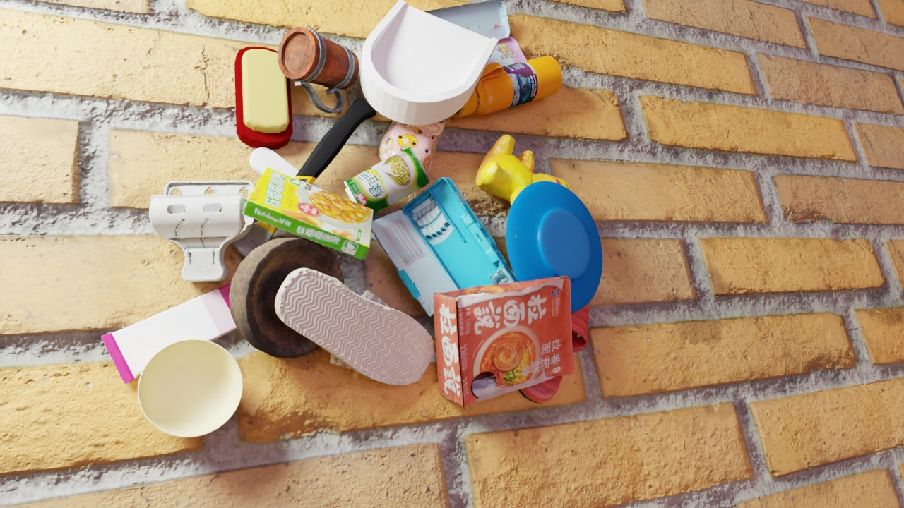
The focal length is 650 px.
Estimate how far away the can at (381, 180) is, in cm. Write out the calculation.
Edges: (351, 200), (420, 162)
Real size: about 12.2 cm
Apparent size = sqrt((420 - 351)^2 + (200 - 162)^2) = 79 px
Depth = focal length * real size / apparent size = 650 * 12.2 / 79 = 100.4 cm
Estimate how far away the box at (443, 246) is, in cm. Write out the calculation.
Edges: (439, 178), (507, 283)
Real size: about 19.8 cm
Apparent size = sqrt((507 - 439)^2 + (283 - 178)^2) = 125 px
Depth = focal length * real size / apparent size = 650 * 19.8 / 125 = 103.0 cm
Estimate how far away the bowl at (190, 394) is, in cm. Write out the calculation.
Edges: (137, 388), (242, 388)
Real size: about 13.2 cm
Apparent size = 242 - 137 = 105 px
Depth = focal length * real size / apparent size = 650 * 13.2 / 105 = 81.7 cm
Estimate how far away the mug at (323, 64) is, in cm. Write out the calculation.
Edges: (281, 40), (356, 80)
Real size: about 13.6 cm
Apparent size = sqrt((356 - 281)^2 + (80 - 40)^2) = 85 px
Depth = focal length * real size / apparent size = 650 * 13.6 / 85 = 104.0 cm
